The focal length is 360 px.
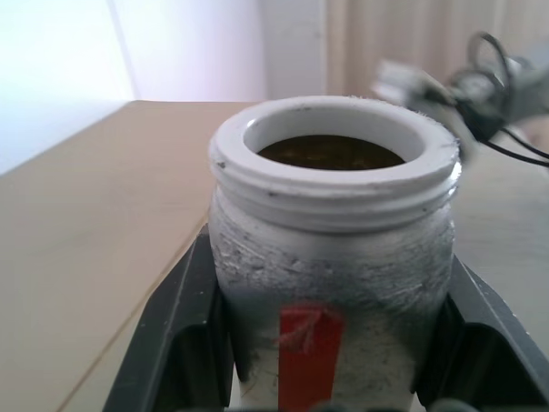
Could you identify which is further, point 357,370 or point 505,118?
point 505,118

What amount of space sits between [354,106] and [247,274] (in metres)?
0.037

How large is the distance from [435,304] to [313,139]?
3.8 cm

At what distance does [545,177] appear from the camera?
406 millimetres

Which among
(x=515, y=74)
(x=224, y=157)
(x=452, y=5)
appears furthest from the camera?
(x=452, y=5)

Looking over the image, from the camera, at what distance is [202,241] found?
0.253 ft

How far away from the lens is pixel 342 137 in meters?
0.071

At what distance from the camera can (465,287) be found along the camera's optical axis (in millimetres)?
66

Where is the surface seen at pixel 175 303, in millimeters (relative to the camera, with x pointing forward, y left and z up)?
(63, 17, -17)

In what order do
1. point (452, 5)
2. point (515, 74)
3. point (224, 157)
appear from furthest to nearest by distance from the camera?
point (452, 5) > point (515, 74) > point (224, 157)

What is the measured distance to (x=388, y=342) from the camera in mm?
60

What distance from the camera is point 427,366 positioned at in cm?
6.8

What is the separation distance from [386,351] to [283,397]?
2.2 centimetres

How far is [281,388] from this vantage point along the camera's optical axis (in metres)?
0.066

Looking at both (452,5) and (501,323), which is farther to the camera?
(452,5)

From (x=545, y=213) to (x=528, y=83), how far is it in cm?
14.0

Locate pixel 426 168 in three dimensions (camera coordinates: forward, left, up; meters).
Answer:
(0.053, -0.023, 0.006)

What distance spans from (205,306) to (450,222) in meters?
0.044

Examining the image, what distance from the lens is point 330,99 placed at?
0.227 ft

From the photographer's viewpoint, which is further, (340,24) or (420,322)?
(340,24)

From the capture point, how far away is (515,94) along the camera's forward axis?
31.1 cm

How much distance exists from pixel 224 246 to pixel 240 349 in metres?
0.023

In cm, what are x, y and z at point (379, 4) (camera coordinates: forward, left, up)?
(92.7, -27.8, 53.5)
